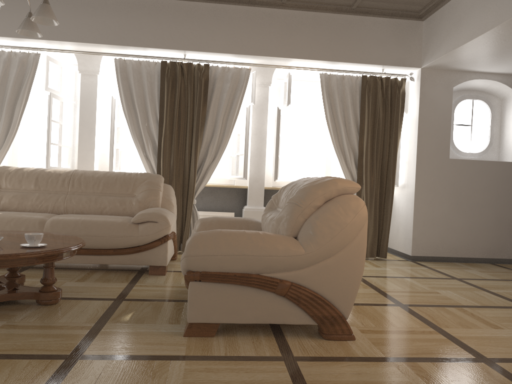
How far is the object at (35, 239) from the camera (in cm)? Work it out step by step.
Opposite edges: (24, 235), (43, 235)
Actual size: about 11.4 cm
Size in the image = 43 - 24 = 19 px
Focal length: about 440 px
Distance from the camera = focal length * actual size / size in the image = 440 * 11.4 / 19 = 264.0 cm
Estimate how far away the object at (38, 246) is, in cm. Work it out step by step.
Opposite edges: (20, 246), (47, 245)
Actual size: about 16.5 cm
Size in the image = sqrt((47 - 20)^2 + (246 - 245)^2) = 27 px
Distance from the camera = focal length * actual size / size in the image = 440 * 16.5 / 27 = 268.9 cm
